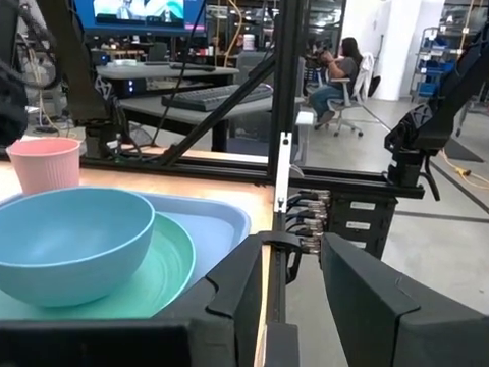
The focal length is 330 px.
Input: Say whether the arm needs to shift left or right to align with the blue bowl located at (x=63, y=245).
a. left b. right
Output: a
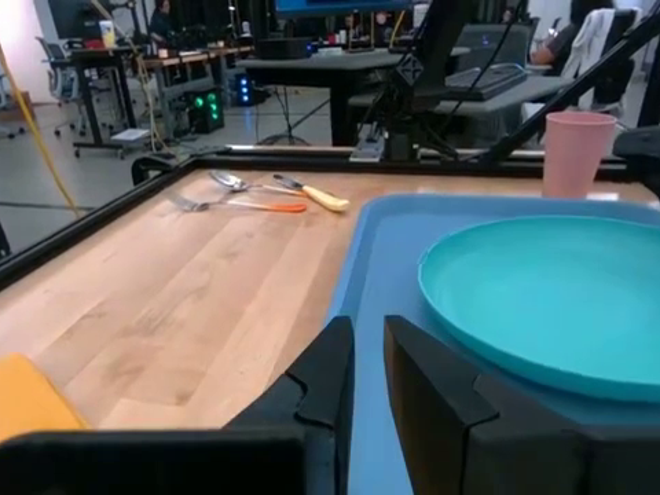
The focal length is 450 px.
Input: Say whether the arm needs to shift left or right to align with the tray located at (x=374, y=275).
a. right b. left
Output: a
